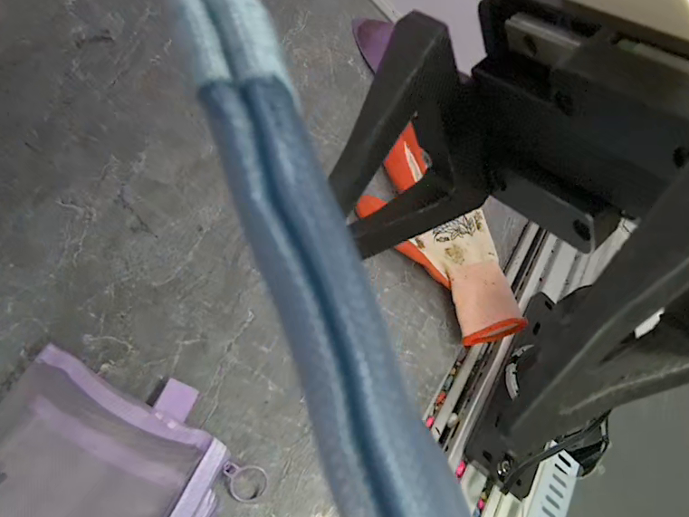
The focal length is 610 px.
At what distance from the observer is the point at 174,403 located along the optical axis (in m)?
0.420

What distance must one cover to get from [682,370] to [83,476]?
1.156 ft

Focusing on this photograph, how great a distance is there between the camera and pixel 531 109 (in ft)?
0.517

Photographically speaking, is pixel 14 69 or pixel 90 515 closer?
pixel 90 515

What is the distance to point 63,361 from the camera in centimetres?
40.6

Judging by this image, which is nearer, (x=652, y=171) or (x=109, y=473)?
(x=652, y=171)

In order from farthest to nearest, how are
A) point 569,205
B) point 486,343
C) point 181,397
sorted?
point 486,343 > point 181,397 > point 569,205

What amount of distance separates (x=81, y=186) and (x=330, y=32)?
28.3 cm

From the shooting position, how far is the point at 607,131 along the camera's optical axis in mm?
136

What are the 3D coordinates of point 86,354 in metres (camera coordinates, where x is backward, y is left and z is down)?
(-0.416, 0.149, 0.057)

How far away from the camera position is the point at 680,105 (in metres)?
0.116

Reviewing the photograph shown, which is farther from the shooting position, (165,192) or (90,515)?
(165,192)

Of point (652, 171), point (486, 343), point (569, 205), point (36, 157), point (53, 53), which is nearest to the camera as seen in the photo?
point (652, 171)

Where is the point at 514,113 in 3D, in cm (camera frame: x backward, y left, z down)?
(-16.6, -4.8, -3.7)

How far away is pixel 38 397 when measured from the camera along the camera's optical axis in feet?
1.292

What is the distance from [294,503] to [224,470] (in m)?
0.051

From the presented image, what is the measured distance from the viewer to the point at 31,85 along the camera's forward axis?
479mm

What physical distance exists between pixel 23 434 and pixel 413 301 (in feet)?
0.936

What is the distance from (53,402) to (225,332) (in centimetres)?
10.7

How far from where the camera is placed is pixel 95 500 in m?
0.379

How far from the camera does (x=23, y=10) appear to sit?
50.1 cm

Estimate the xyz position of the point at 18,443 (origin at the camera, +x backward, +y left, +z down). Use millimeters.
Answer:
(-381, 171, 98)

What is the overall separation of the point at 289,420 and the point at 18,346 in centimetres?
16.2
